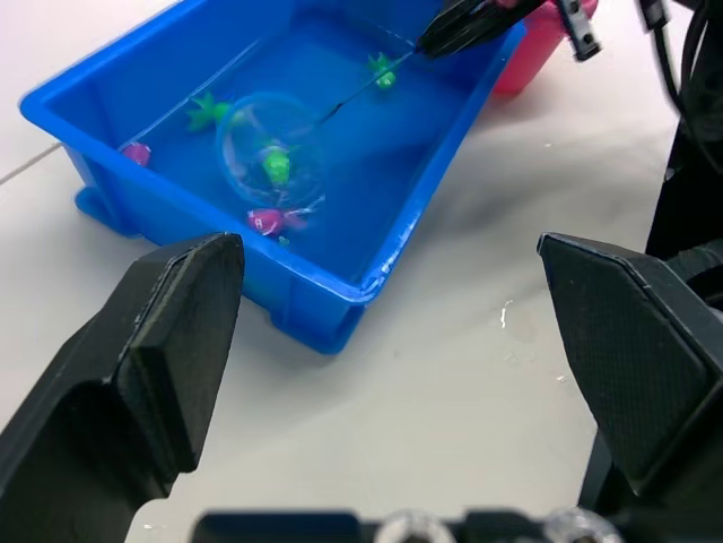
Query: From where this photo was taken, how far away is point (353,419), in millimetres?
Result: Maybe 240 millimetres.
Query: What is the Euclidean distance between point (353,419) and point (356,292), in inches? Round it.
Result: 3 inches or so.
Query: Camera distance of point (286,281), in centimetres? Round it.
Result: Around 21 centimetres.
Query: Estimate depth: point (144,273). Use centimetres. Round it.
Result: 7 centimetres.
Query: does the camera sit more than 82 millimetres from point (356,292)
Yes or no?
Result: Yes
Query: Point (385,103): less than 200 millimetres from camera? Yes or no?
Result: No
